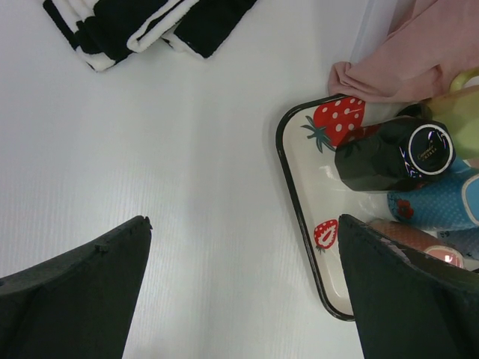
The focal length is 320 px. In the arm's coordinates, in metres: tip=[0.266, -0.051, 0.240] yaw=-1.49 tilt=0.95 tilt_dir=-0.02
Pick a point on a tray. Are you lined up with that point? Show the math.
Tray: pixel (299, 172)
Going straight down, the gripper lands at: (216, 208)
Offset right in the image ≈ 0.099 m
Offset up in the image ≈ 0.043 m
Image right, in the arm's axes = (cos(yaw), sin(yaw)) = (cos(-1.49), sin(-1.49)) = (0.081, -0.997)
Image up, in the arm's axes = (-sin(yaw), cos(yaw)) = (0.997, 0.081)
Move = offset right * image right + offset up * image up = 0.099 * (0.081, -0.997) + 0.043 * (0.997, 0.081) = (0.051, -0.095) m
Goal = tip + move = (0.266, -0.051) + (0.051, -0.095) = (0.317, -0.146) m
Length of the move = sqrt(0.051^2 + (-0.095)^2) = 0.108 m
Lined up (within 0.02 m)? 0.108 >= 0.02, so no
